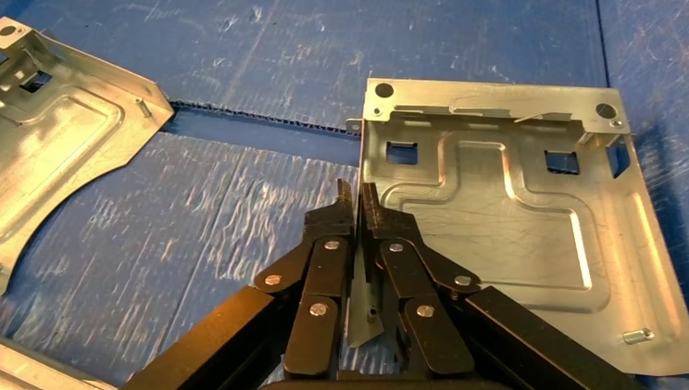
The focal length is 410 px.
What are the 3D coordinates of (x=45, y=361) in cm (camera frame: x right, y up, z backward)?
(-11.1, -6.2, -14.5)

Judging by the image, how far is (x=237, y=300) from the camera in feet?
0.300

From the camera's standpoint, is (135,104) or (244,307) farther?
(135,104)

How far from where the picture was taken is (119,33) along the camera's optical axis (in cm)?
24.2

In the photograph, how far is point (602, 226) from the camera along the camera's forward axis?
16.6 cm

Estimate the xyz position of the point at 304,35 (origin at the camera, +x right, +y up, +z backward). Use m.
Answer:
(-0.024, 0.095, -0.238)

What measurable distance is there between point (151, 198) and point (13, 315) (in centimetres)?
6.9

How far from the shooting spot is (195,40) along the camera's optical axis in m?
0.237

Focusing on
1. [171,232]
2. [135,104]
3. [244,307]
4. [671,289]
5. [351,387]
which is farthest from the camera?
[135,104]

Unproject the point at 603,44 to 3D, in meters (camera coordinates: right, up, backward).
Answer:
(0.152, 0.089, -0.240)

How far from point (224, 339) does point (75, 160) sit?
16.3cm

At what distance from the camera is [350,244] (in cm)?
12.3

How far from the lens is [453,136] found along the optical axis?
18.7 cm

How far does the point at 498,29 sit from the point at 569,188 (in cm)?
11.8

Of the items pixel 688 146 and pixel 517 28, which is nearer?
pixel 688 146

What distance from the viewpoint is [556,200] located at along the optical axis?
6.75 inches

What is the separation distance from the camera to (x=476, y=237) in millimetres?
167

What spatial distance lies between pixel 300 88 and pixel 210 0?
0.333 ft

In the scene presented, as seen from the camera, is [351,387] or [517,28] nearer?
[351,387]

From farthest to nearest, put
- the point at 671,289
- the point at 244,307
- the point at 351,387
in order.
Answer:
the point at 671,289
the point at 244,307
the point at 351,387

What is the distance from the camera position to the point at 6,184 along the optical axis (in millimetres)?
186

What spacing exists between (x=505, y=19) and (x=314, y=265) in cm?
21.6

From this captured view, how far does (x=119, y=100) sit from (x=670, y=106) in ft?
0.867
